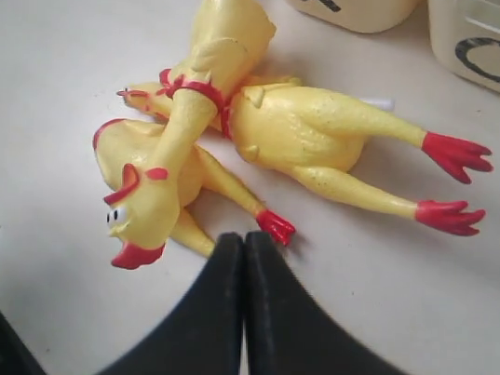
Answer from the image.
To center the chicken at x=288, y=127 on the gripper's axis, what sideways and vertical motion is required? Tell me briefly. You'd move 4.0 cm right and 4.8 cm down.
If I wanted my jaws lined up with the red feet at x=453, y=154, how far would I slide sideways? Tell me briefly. 14.0 cm right, approximately.
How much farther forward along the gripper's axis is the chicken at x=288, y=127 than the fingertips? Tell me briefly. I'd say 25.7 cm.
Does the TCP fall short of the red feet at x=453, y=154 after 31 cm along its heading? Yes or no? No.
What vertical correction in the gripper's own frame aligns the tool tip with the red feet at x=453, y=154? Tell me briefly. The gripper should go 4.1 cm down.
